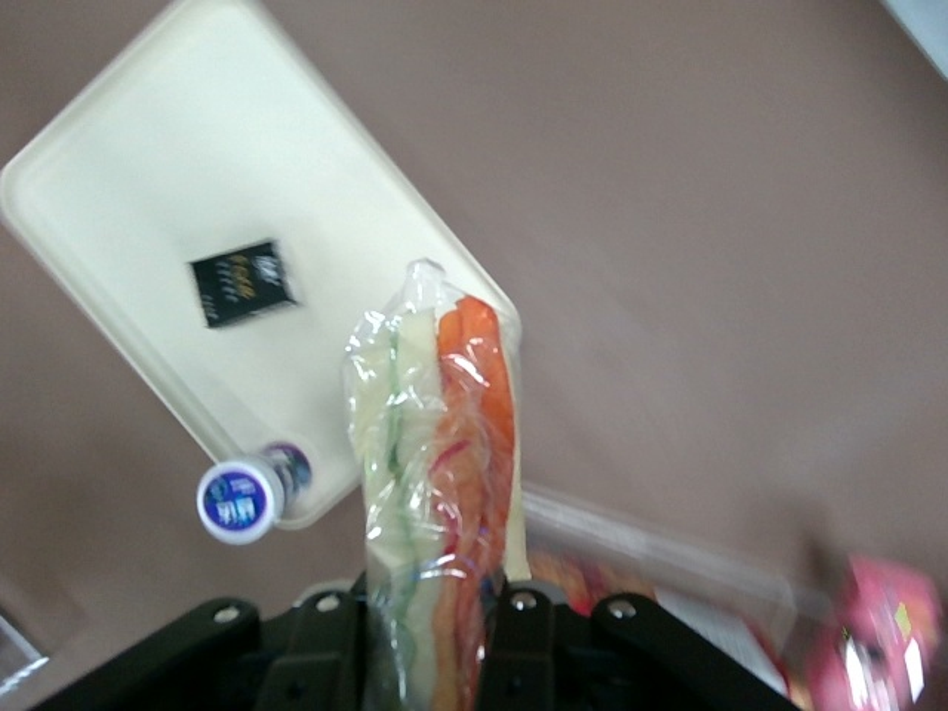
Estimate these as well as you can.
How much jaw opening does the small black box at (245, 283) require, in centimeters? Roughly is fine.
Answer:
7
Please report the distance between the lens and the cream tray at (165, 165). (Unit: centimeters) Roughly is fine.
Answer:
47
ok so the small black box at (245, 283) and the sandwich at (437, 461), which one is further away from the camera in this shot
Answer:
small black box
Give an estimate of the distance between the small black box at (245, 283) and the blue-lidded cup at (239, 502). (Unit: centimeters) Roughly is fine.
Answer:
17
